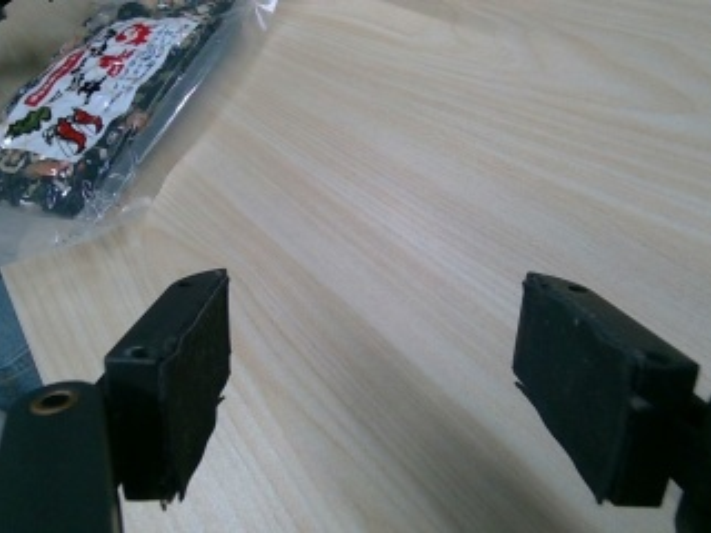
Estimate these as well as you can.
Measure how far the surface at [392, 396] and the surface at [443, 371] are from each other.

1.7 centimeters

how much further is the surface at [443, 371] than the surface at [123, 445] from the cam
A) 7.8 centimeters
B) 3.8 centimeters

A

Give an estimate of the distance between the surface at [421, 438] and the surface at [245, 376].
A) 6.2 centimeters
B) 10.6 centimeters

A

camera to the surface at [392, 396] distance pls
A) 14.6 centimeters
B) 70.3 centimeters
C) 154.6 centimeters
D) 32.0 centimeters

A

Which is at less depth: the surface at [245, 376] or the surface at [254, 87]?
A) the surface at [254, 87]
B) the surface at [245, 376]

B

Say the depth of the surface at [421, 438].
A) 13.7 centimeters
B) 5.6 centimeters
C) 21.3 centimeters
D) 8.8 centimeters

A

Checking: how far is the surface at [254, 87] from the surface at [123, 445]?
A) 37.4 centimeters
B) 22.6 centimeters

B

